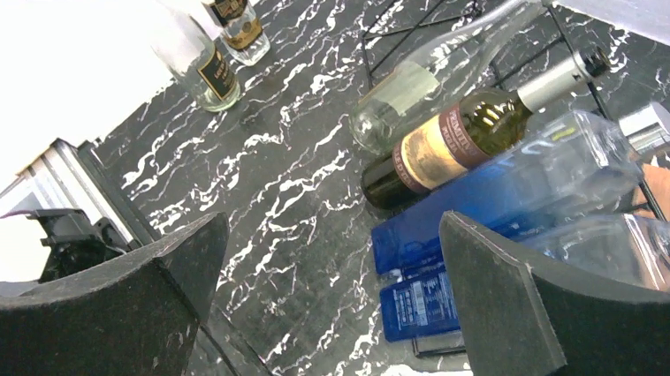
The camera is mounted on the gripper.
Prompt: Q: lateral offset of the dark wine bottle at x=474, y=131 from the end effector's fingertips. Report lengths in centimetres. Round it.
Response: 14 cm to the right or so.

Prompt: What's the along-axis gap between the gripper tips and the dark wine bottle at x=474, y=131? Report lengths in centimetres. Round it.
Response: Roughly 19 cm.

